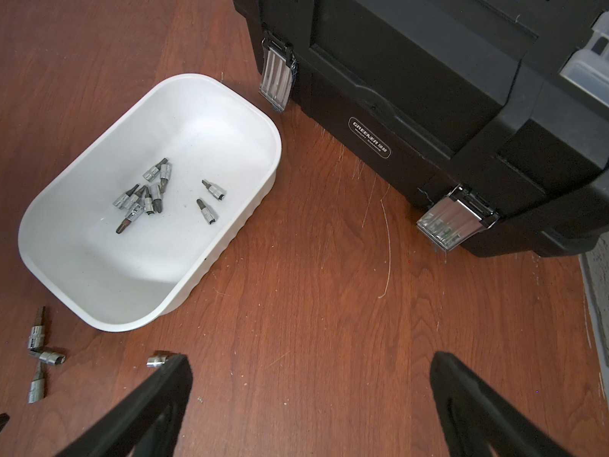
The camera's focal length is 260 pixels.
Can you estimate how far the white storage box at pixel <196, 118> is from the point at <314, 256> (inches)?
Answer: 9 inches
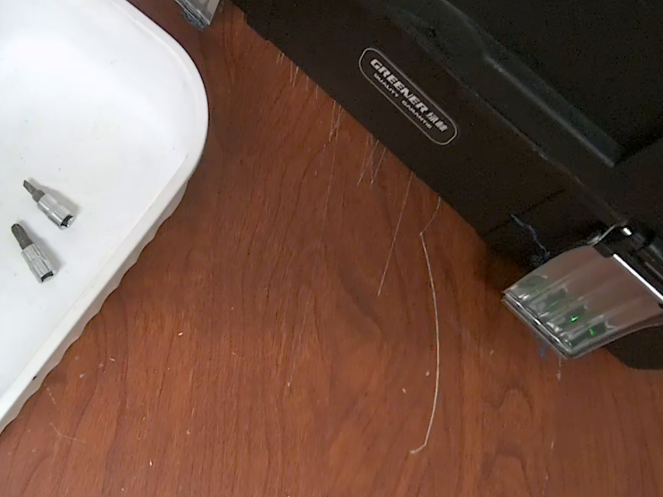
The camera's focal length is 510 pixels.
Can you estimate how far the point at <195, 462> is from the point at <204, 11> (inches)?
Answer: 9 inches
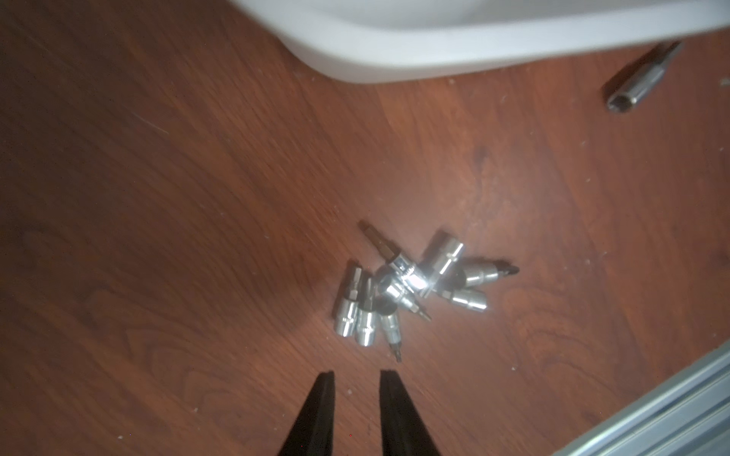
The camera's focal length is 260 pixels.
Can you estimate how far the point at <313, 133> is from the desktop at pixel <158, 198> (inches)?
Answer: 3 inches
